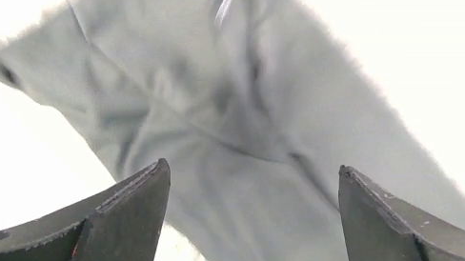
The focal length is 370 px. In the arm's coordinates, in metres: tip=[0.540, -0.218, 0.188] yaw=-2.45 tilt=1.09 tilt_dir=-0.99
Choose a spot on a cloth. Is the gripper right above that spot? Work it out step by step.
Cloth: at (191, 62)
Where the gripper would land: (222, 188)
Offset right in the picture ≈ -0.030 m
Offset up in the picture ≈ 0.100 m
Picture right, in the arm's axes = (cos(yaw), sin(yaw)) = (cos(-2.45), sin(-2.45)) = (-0.770, -0.638)
Picture up, in the arm's axes = (-sin(yaw), cos(yaw)) = (0.638, -0.770)
Move = offset right × picture right + offset up × picture up = -0.030 × (-0.770, -0.638) + 0.100 × (0.638, -0.770) = (0.087, -0.058) m
Target = tip + move = (0.540, -0.218) + (0.087, -0.058) = (0.627, -0.276) m
Distance to move = √(0.087² + (-0.058)²) = 0.105 m
Lined up (within 0.02 m)? 0.105 ≥ 0.02, so no
